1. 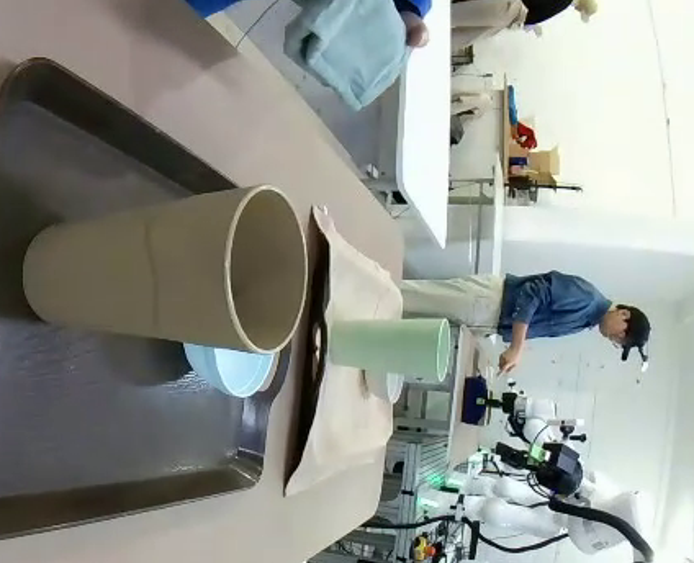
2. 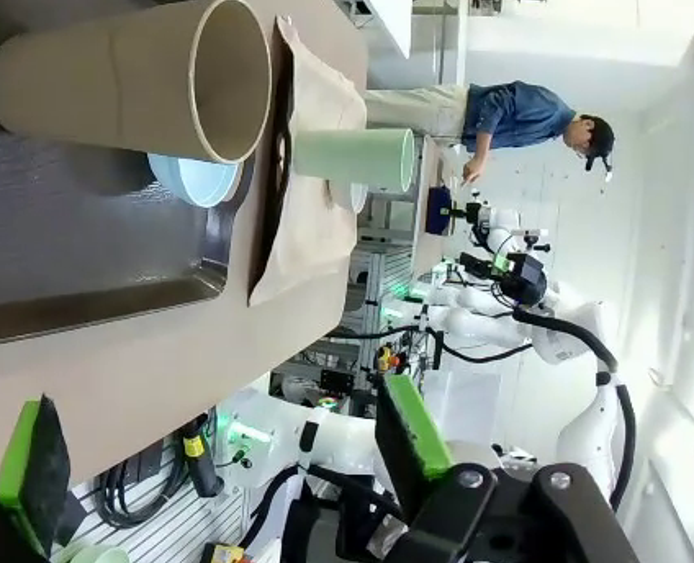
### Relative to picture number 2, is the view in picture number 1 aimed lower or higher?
higher

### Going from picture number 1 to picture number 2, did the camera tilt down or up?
down

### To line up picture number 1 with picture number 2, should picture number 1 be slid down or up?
up

